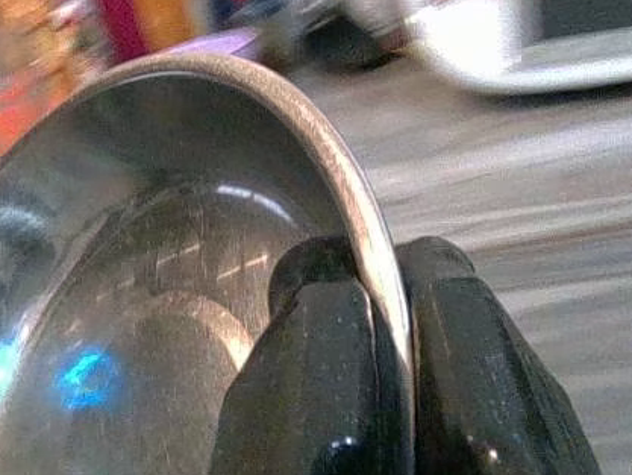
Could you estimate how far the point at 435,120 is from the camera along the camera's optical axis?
0.472m

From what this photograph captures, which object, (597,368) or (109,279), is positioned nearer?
(109,279)

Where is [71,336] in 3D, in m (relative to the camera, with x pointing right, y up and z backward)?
(-0.067, -0.027, -0.170)

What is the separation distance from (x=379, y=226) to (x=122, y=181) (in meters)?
0.102

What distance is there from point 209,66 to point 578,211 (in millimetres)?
249

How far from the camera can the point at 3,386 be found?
172mm

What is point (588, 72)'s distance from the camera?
41.0 centimetres

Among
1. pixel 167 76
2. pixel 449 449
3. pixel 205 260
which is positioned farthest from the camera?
pixel 205 260

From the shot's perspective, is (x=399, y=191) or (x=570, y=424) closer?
(x=570, y=424)

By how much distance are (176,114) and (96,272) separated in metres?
0.059

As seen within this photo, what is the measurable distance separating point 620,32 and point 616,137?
0.083m

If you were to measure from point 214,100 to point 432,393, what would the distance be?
8.0 cm

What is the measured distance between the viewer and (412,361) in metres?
0.073

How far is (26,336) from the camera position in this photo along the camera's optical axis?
0.174m

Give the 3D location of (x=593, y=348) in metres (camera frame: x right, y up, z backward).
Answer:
(0.104, -0.041, -0.229)

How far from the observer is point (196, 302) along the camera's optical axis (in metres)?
0.153

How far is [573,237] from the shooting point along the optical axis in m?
0.294

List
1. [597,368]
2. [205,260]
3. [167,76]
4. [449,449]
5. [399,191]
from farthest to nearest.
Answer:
[399,191], [597,368], [205,260], [167,76], [449,449]

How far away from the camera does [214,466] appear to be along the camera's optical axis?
62mm

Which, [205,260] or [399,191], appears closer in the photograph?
[205,260]

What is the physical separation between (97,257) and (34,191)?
0.024m

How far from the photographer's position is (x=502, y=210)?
13.01 inches

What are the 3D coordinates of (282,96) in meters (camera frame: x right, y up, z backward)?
(-0.006, 0.024, -0.104)
